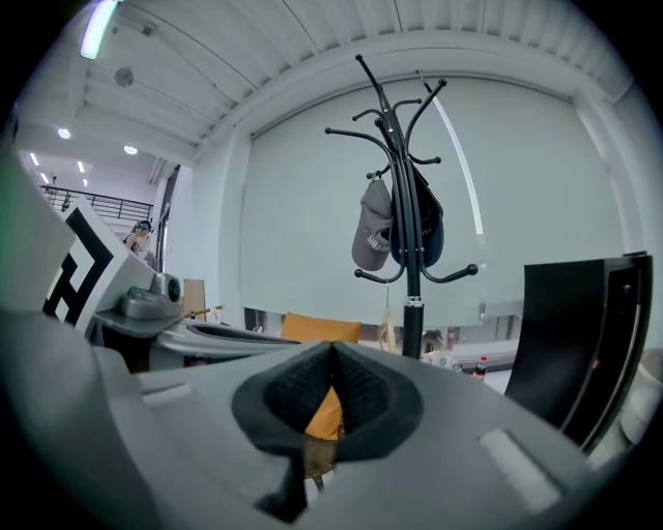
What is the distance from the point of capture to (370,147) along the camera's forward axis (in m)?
0.848

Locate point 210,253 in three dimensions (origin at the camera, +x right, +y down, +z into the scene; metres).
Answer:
(-1.084, -0.105, 1.195)

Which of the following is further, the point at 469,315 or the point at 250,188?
the point at 250,188

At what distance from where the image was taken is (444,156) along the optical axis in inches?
26.43

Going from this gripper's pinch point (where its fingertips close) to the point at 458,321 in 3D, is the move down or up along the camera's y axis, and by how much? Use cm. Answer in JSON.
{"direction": "down", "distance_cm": 23.2}

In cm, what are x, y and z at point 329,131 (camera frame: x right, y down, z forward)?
(-0.6, -42.6, 41.2)

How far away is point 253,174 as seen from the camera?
51.30 inches

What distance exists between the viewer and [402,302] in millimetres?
755

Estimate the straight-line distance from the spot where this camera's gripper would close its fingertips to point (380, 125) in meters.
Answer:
0.402

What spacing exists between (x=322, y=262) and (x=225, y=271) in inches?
34.87

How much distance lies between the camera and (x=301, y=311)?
3.275 ft

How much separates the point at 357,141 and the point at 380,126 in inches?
32.24

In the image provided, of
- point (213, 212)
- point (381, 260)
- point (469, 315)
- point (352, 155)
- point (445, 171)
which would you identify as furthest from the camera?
point (213, 212)

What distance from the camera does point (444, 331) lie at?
0.994 m

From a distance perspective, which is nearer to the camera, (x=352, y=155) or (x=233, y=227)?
(x=352, y=155)

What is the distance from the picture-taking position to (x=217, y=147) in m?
1.389

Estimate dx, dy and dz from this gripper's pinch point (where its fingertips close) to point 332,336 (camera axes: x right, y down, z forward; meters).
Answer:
(0.008, 0.265, 0.544)

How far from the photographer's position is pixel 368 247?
448 mm

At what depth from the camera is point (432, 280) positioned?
0.998 ft

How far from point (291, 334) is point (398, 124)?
36.16 inches

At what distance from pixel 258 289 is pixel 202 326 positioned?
1194 millimetres

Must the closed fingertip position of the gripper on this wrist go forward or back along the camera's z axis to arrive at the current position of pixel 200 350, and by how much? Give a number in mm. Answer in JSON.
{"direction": "back", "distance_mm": 49}

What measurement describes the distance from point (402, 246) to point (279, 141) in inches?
60.77

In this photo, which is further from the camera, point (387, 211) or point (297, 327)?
point (297, 327)

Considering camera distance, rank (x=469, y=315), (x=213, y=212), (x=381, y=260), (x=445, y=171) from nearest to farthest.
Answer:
(x=381, y=260) → (x=469, y=315) → (x=445, y=171) → (x=213, y=212)

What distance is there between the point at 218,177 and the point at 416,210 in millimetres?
1795

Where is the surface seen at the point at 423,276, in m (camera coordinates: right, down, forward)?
(0.460, 0.061, 0.721)
